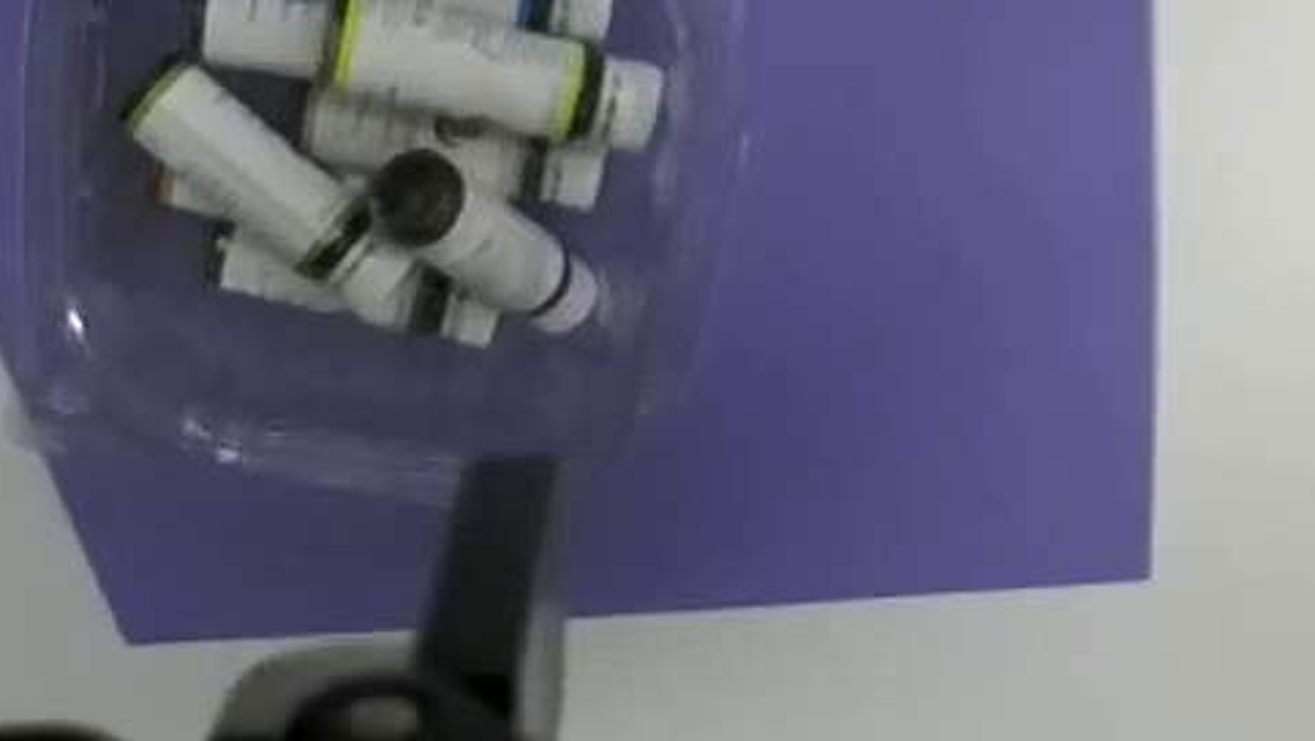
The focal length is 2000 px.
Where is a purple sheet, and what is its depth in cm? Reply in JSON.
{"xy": [940, 194], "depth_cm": 53.5}
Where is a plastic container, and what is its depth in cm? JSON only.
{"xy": [243, 393], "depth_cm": 58.1}
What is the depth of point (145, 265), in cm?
55.4
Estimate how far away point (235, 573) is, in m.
0.63
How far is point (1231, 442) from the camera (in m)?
0.59
